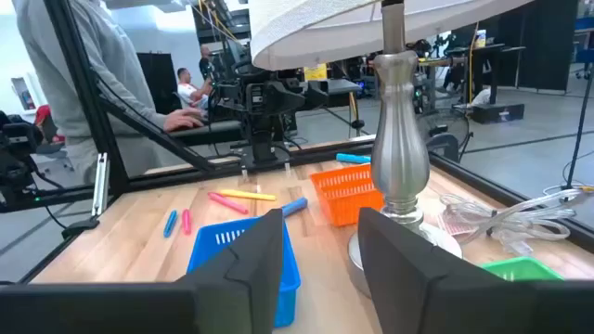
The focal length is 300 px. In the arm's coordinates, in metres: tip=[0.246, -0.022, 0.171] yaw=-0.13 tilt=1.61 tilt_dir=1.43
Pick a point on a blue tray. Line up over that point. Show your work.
Blue tray: pixel (216, 238)
Where the gripper would land: below the picture
Gap right in the picture ≈ -0.133 m
Gap up in the picture ≈ 0.255 m
Picture right, in the arm's axes = (cos(yaw), sin(yaw)) = (cos(-0.13), sin(-0.13)) = (0.992, -0.130)
Picture up, in the arm's axes = (-sin(yaw), cos(yaw)) = (0.130, 0.992)
Move = gap right · picture right + gap up · picture up = -0.133 · (0.992, -0.130) + 0.255 · (0.130, 0.992) = (-0.099, 0.270) m
New position = tip + move = (0.246, -0.022) + (-0.099, 0.270) = (0.147, 0.248) m
Length of the move = √((-0.099)² + 0.270²) = 0.288 m
Lined up already (within 0.02 m)? 0.288 ≥ 0.02, so no
